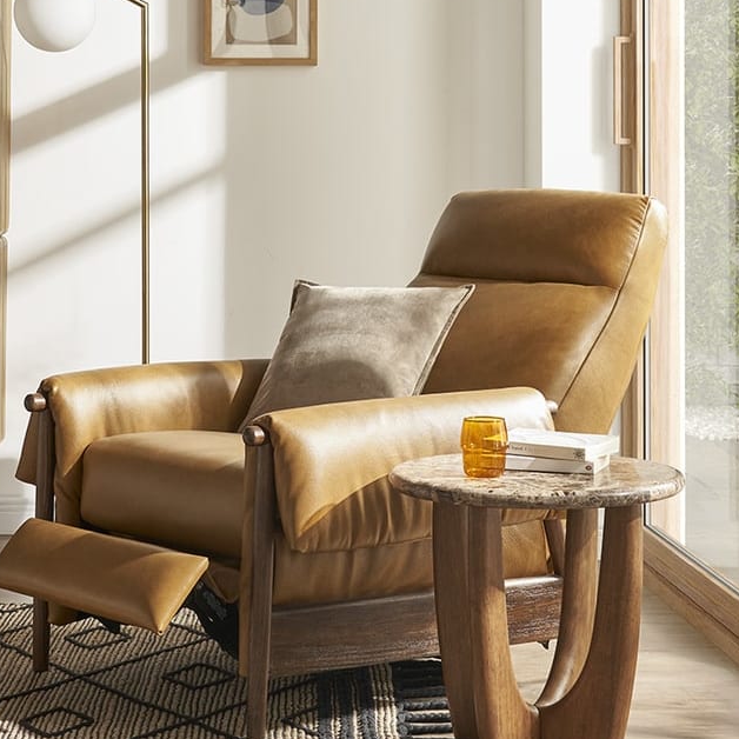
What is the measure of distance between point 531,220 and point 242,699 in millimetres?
1167

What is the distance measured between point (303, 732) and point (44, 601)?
0.58 m

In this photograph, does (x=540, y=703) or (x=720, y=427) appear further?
(x=720, y=427)

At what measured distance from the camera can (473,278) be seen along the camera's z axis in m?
3.11

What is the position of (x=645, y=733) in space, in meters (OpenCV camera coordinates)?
(0.48, 0.64, 2.48)

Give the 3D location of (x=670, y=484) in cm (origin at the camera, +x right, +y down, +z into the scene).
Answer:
(46, 18, 218)

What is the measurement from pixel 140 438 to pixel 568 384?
2.77 ft

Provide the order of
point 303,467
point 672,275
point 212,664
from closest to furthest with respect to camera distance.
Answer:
point 303,467
point 212,664
point 672,275

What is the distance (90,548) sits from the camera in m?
2.48

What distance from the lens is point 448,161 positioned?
167 inches

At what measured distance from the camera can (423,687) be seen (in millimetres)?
2671

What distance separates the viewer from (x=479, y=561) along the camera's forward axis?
2179 millimetres

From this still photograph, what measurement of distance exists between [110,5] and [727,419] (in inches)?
85.0

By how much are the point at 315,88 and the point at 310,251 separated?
48 cm

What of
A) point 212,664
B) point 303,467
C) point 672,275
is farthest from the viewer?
point 672,275

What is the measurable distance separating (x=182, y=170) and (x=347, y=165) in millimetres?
494

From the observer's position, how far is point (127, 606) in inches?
92.2

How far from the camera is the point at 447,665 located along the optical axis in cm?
226

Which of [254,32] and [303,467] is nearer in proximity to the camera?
[303,467]

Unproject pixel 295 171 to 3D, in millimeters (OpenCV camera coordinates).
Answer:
(-221, -595, 4195)

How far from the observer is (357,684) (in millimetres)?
2688

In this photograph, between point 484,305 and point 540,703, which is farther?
point 484,305

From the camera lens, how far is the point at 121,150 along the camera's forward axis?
4136 millimetres
